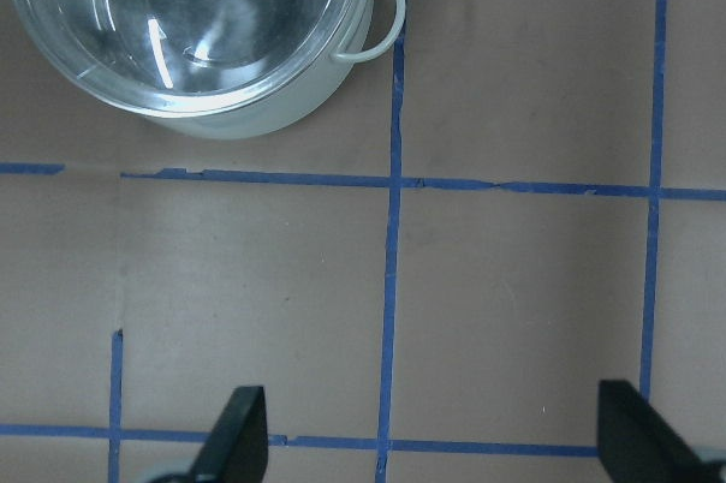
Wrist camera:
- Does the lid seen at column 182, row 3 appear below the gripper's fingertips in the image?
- Nope.
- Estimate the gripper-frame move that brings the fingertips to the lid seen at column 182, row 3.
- 17.7 cm to the left / 17.8 cm up / 30.7 cm forward.
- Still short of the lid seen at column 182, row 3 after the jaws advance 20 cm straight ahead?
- Yep.
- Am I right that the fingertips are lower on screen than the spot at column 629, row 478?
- Nope.
